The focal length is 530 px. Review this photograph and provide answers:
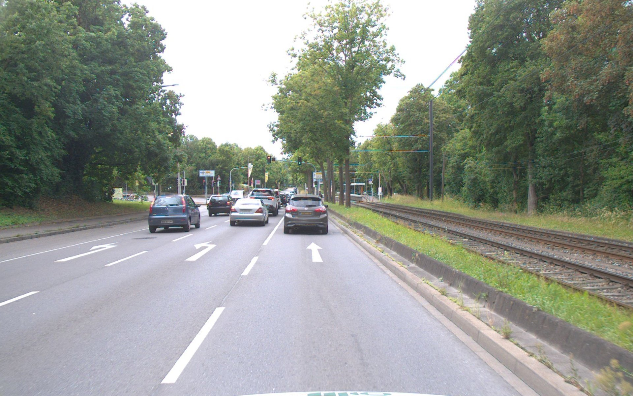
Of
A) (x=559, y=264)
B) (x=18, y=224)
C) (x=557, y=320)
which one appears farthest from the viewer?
(x=18, y=224)

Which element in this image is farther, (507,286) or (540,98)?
(540,98)

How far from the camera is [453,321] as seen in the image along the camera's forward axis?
6.71 meters

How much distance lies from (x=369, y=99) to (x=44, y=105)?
26.3 m

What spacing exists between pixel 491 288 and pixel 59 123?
27.1 metres

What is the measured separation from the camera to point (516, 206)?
123 ft

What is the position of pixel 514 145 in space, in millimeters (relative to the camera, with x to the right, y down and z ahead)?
(12356, -3000, 34179)

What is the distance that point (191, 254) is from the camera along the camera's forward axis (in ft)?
45.3

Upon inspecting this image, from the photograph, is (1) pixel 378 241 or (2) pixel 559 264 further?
(1) pixel 378 241

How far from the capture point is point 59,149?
92.8 ft

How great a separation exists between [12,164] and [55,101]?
12.3ft

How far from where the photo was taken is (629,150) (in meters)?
23.6

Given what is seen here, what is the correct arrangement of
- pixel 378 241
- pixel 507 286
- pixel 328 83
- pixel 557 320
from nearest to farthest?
pixel 557 320 → pixel 507 286 → pixel 378 241 → pixel 328 83

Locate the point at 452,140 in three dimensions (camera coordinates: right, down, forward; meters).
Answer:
(14.16, -5.60, 57.45)

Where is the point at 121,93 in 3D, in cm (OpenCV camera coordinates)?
(-1156, -557, 3078)

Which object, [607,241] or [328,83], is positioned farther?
[328,83]

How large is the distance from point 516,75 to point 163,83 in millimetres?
28396

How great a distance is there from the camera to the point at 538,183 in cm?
3213

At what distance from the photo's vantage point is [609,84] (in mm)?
22815

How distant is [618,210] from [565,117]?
5.29 meters

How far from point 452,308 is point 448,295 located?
667mm

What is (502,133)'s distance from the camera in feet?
113

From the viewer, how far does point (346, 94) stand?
1514 inches
